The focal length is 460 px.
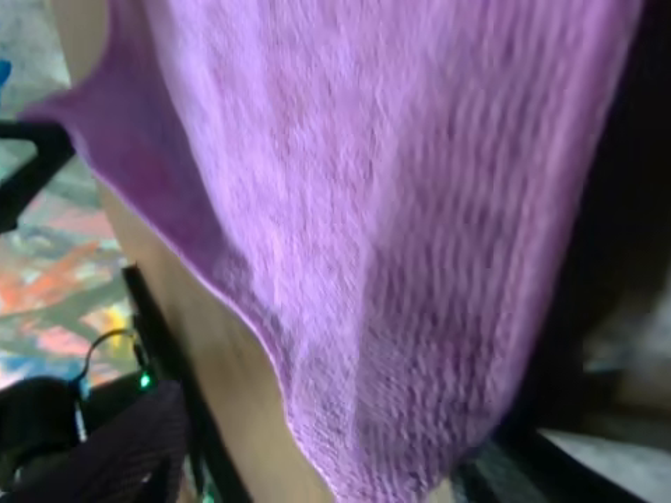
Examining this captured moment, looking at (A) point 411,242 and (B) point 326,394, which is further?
(B) point 326,394

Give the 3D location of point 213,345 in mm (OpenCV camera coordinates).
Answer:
(-79, 61, 289)

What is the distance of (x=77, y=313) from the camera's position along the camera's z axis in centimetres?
127.6

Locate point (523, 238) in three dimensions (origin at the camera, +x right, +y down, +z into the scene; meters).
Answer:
(0.026, -0.002, 0.064)

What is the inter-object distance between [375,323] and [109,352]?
4.976 feet

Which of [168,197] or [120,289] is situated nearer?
[168,197]

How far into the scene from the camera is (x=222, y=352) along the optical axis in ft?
0.89

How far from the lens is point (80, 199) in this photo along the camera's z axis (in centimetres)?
111.6

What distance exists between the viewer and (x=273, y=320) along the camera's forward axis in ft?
0.50

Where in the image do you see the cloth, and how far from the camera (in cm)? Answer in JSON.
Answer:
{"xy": [385, 210], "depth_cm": 7.9}

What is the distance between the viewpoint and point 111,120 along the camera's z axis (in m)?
0.23

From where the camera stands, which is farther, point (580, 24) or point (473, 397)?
point (473, 397)

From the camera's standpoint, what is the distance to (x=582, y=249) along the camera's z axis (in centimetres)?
6.4

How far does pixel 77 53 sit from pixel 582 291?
610 millimetres

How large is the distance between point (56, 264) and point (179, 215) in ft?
3.85

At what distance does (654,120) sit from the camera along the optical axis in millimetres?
53

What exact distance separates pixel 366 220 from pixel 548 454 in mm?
56

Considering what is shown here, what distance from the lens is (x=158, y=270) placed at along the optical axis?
16.19 inches
